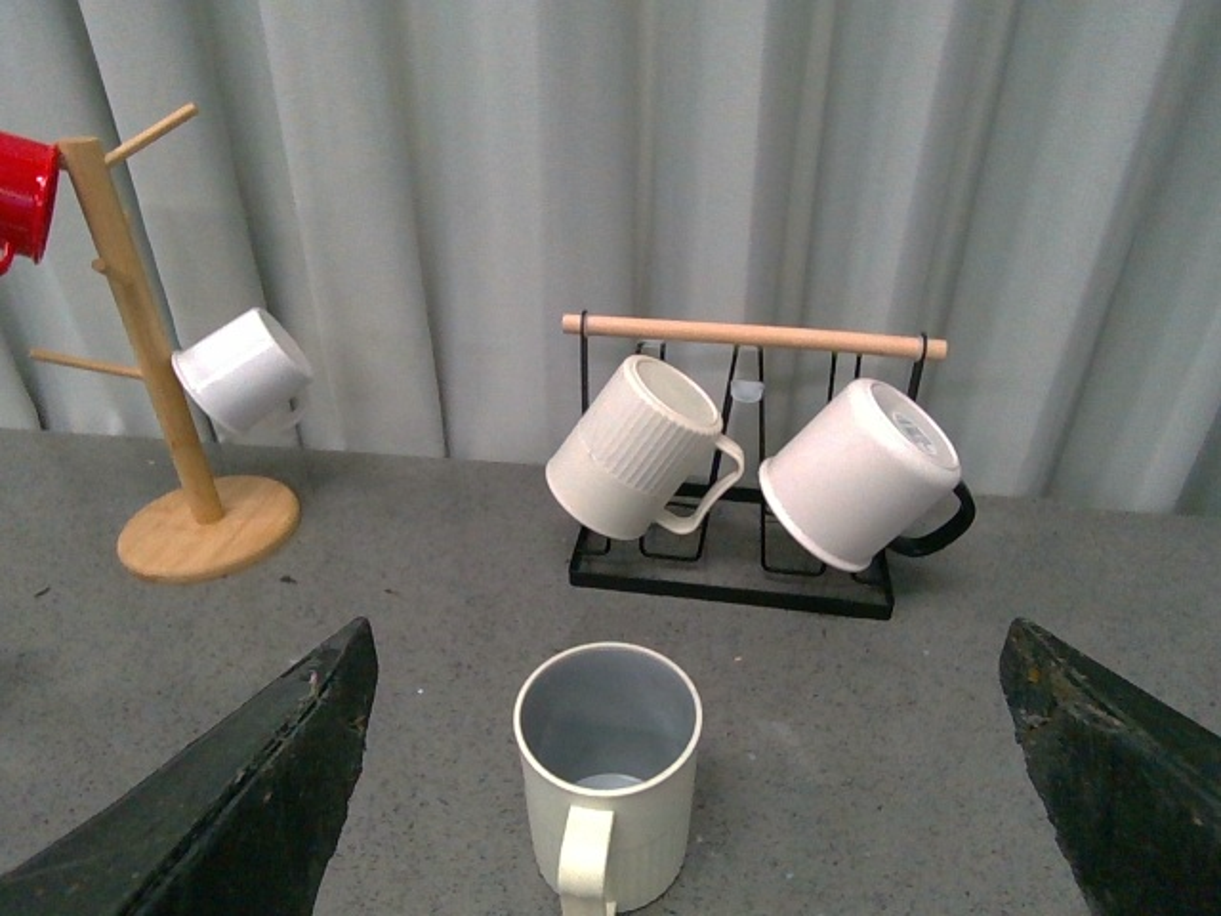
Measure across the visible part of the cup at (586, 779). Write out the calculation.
Real size ≈ 7.0 cm
Edge pixels: (525, 779), (693, 779)
Size in pixels = 693 - 525 = 168 px
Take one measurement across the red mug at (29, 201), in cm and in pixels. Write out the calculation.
Real size ≈ 6.4 cm
Edge pixels: (29, 140), (29, 256)
Size in pixels = 256 - 140 = 116 px
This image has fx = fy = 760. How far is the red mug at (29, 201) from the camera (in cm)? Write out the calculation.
Depth = focal length * real size / size in pixels = 760 * 6.4 / 116 = 41.9 cm
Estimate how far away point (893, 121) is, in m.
0.527
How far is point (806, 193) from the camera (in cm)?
58.1
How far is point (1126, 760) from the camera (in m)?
0.077
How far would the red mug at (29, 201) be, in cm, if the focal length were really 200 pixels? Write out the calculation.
Depth = focal length * real size / size in pixels = 200 * 6.4 / 116 = 11.0 cm
